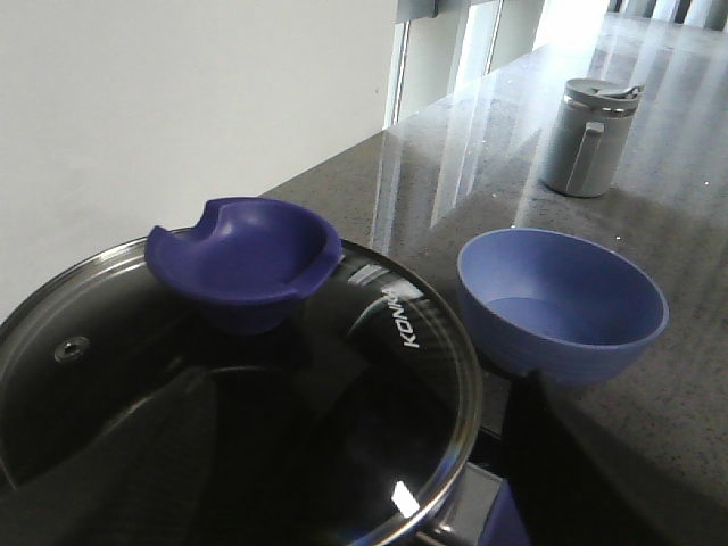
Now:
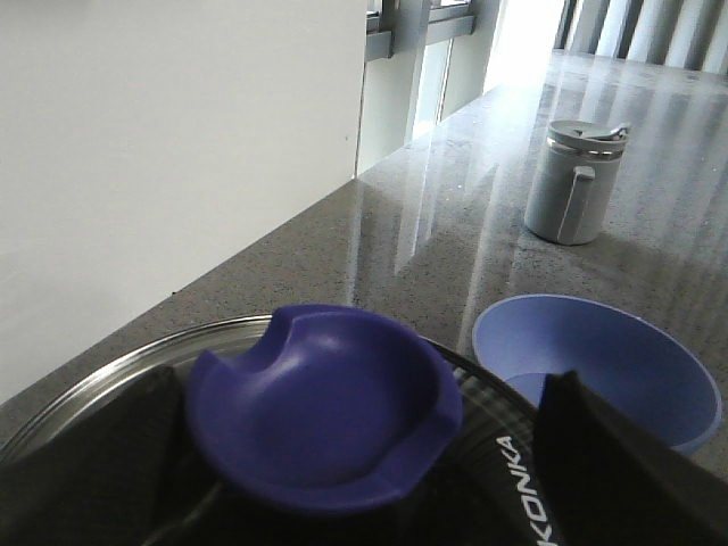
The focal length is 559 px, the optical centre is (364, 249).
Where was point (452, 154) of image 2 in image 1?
[481, 111]
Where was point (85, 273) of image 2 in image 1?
[142, 191]
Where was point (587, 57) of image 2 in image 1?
[642, 21]
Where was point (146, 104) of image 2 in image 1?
[193, 49]
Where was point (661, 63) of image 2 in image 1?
[720, 29]
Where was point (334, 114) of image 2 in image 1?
[365, 67]
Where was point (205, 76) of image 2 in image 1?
[245, 27]
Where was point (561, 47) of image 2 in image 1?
[615, 10]
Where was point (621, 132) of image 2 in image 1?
[634, 91]
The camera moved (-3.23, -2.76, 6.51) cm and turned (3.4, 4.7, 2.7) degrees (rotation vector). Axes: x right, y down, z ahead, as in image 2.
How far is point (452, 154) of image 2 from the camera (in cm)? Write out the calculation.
Match in image 1: (481, 111)
Lens distortion: small
Corrected for the turn = (481, 111) rotated by (-3.4, -4.7, -2.7) degrees = (427, 143)
Parallax in x = 427 − 452 = -25 px
Pixels from centre = 427 − 364 = 63 px
Depth = (focal length × move right − pixels from centre × move ahead) / parallax = (559 × (-3.23) − 63 × 6.51) / (-25) = (-1805.57 − 410.13) / (-25) = -2215.7 / (-25) = 88.6 cm
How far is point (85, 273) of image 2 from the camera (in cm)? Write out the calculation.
Match in image 1: (142, 191)
Lens distortion: small
Corrected for the turn = (142, 191) rotated by (-3.4, -4.7, -2.7) degrees = (86, 235)
Parallax in y = 235 − 273 = -38 px
Pixels from centre = 235 − 249 = -14 px
Depth = (focal length × move down − pixels from centre × move ahead) / parallax = (559 × (-2.76) − (-14) × 6.51) / (-38) = (-1542.84 − (-91.14)) / (-38) = -1451.7 / (-38) = 38.2 cm
